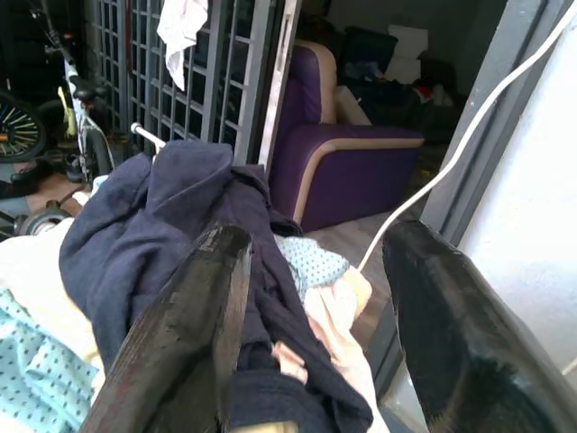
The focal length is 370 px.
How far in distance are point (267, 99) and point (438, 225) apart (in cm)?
70.4

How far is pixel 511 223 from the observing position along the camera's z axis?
2.363 feet

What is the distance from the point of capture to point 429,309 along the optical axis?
0.07 metres

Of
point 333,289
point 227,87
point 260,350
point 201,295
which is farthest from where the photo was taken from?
point 227,87

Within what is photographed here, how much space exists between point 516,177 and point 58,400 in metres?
0.78

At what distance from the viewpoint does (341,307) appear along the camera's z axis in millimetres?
326

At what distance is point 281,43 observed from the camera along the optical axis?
3.680ft

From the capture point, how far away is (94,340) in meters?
0.23

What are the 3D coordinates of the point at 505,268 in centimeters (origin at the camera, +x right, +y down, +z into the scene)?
(44.4, 11.8, 74.1)

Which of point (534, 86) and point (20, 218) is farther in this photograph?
point (20, 218)

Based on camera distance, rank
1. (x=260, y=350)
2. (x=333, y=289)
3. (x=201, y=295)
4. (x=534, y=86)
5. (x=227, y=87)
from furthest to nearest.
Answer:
(x=227, y=87) > (x=534, y=86) > (x=333, y=289) > (x=260, y=350) > (x=201, y=295)

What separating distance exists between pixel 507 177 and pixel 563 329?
30.4 centimetres

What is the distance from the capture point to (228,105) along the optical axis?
4.050 feet

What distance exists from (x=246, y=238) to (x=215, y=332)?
0.03m

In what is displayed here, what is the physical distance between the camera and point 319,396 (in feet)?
0.73

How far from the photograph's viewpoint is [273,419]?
0.650 feet

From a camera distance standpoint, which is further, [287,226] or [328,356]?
[287,226]

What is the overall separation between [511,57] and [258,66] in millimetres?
752

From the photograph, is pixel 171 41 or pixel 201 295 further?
pixel 171 41

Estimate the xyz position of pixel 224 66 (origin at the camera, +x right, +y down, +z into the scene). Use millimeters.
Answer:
(-210, -478, 1207)

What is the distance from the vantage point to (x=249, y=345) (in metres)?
0.21

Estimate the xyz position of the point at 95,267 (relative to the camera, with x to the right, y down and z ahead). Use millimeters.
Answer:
(-131, 39, 246)

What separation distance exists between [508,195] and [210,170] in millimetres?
651
